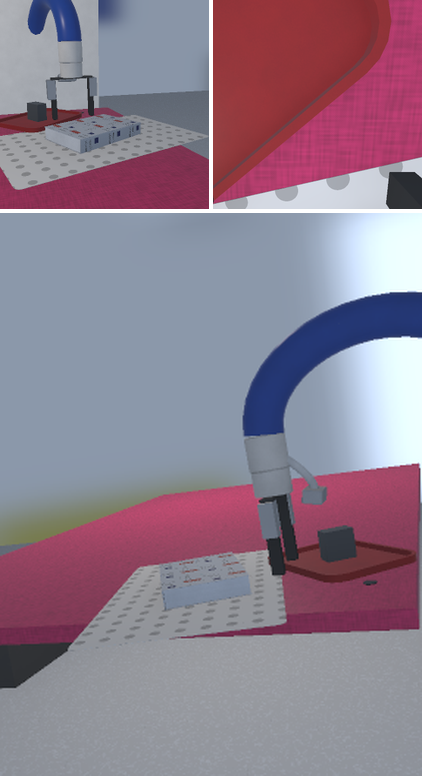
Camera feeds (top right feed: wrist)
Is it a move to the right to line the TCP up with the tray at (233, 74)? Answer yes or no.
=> No.
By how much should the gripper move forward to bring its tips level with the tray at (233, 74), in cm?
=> 1.7 centimeters.
